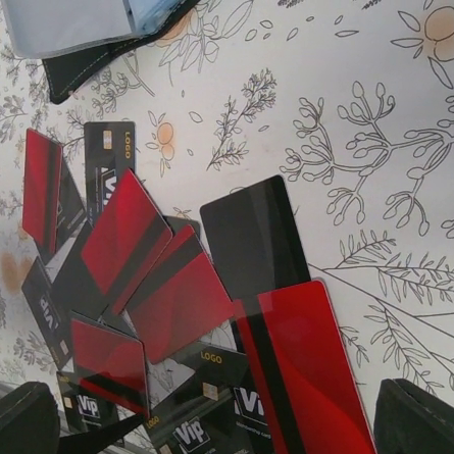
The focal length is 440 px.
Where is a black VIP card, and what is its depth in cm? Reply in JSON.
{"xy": [52, 323], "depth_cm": 36.2}
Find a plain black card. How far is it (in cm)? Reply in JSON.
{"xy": [250, 229], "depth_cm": 20.6}
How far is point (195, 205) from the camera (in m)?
0.229
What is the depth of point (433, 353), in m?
0.158
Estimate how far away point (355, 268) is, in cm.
17.4
